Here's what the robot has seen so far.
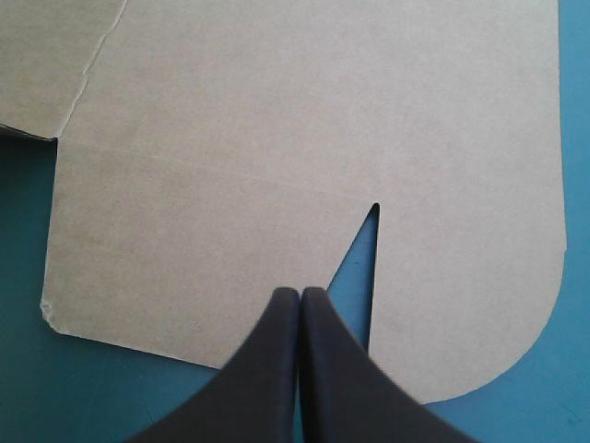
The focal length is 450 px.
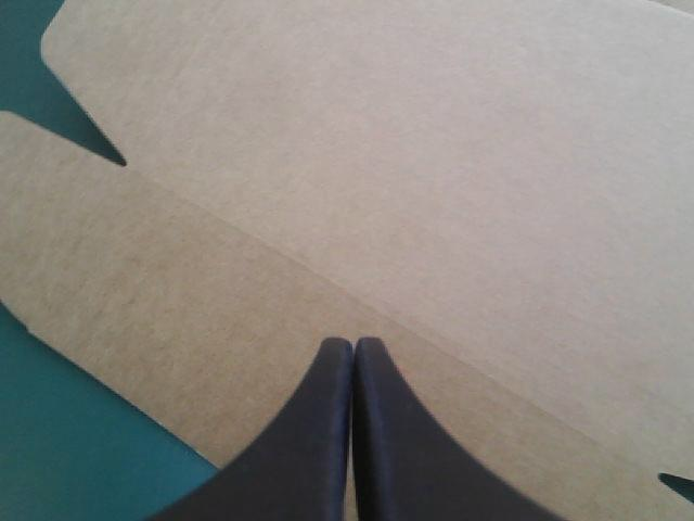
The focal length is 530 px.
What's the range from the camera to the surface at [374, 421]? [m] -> 0.084m
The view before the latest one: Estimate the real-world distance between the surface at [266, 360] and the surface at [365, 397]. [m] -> 0.020m
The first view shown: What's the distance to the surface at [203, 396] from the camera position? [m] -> 0.071m
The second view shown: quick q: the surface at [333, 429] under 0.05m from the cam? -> No
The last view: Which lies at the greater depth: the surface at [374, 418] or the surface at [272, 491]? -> The surface at [374, 418]
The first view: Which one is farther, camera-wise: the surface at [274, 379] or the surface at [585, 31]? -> The surface at [585, 31]
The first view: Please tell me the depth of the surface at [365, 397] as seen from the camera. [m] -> 0.071m
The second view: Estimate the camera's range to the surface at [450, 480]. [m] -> 0.068m
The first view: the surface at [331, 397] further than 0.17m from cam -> No
